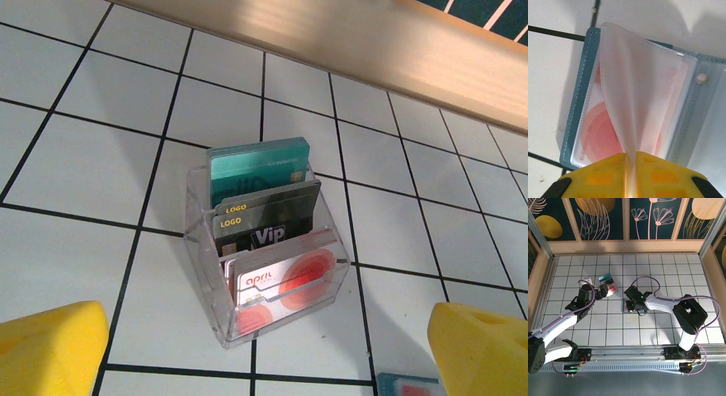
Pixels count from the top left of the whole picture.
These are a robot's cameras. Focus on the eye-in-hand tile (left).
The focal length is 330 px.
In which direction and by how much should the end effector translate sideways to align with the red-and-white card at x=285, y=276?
0.5 inches to the right to line up with the red-and-white card at x=285, y=276.
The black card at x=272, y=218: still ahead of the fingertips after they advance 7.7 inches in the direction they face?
Nope
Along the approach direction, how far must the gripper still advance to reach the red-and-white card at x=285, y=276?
About 4.5 inches.
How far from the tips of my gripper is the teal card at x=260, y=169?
Around 6.5 inches to the teal card at x=260, y=169.
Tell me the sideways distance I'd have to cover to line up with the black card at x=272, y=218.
My estimate is 0.2 inches to the right.
